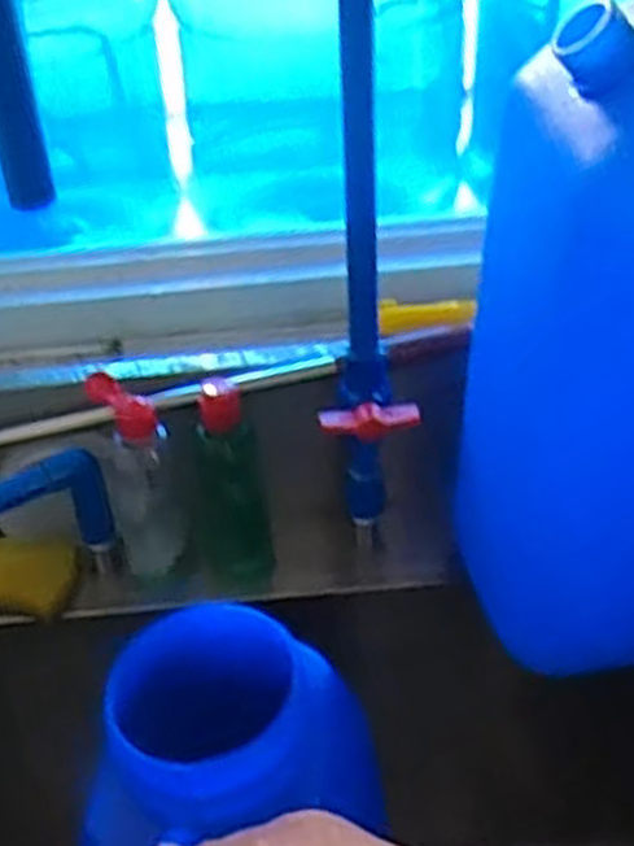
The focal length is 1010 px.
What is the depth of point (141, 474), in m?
0.71
